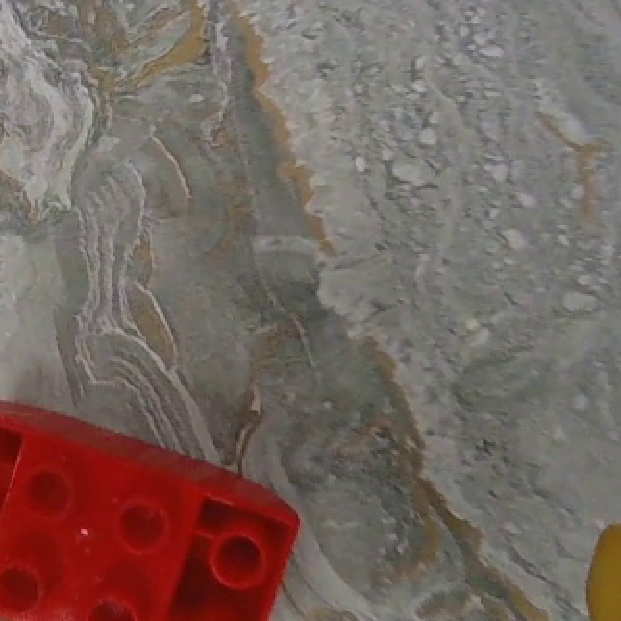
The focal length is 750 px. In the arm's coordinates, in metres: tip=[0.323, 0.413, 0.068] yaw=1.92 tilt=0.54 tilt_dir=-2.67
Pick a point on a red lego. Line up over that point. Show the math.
Red lego: pixel (124, 546)
Going straight down, the gripper lands at: (233, 520)
Offset right in the picture ~ -0.018 m
Offset up in the picture ~ -0.004 m
Picture right, in the arm's axes = (cos(yaw), sin(yaw)) = (cos(1.92), sin(1.92)) = (-0.342, 0.940)
Picture up, in the arm's axes = (-sin(yaw), cos(yaw)) = (-0.940, -0.342)
Move = offset right * picture right + offset up * picture up = -0.018 * (-0.342, 0.940) + (-0.004) * (-0.940, -0.342) = (0.010, -0.016) m
Goal = tip + move = (0.323, 0.413) + (0.010, -0.016) = (0.333, 0.397) m
Length of the move = sqrt(0.010**2 + (-0.016)**2) = 0.019 m
Lined up already (within 0.02 m)? 0.019 < 0.02, so yes
